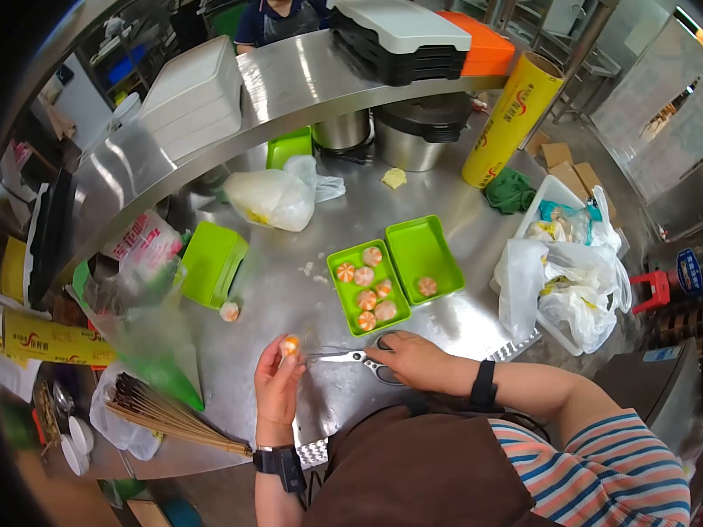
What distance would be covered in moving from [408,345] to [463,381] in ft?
0.366

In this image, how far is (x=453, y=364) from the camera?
35.5 cm

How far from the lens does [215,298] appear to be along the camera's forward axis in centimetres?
50.0

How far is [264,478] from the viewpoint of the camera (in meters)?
0.281

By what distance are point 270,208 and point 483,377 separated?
0.461 m

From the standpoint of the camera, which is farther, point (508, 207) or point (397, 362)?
point (508, 207)

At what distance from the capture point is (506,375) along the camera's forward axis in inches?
11.65

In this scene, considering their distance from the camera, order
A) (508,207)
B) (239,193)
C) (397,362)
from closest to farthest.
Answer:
(397,362), (239,193), (508,207)

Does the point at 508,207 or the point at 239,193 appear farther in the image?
the point at 508,207

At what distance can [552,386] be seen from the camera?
0.813ft

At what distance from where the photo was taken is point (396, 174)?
612 millimetres

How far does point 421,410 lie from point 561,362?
1.392 meters

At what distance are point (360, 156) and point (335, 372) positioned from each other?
0.539 metres

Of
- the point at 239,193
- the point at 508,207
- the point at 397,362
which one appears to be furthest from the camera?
the point at 508,207

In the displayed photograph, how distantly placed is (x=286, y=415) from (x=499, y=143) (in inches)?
25.01

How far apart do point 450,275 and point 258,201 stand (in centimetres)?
40.8

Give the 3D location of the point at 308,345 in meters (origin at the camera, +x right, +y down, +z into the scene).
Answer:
(-0.088, 0.159, 0.512)

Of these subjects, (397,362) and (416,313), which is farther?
(416,313)

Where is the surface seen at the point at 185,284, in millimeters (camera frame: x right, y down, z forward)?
(-348, 39, 488)

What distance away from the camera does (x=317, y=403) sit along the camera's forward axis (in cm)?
49.5

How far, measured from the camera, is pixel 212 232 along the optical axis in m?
0.503

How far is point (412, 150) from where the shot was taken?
595mm

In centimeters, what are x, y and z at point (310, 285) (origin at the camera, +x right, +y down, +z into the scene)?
(-8.2, 4.3, 54.2)
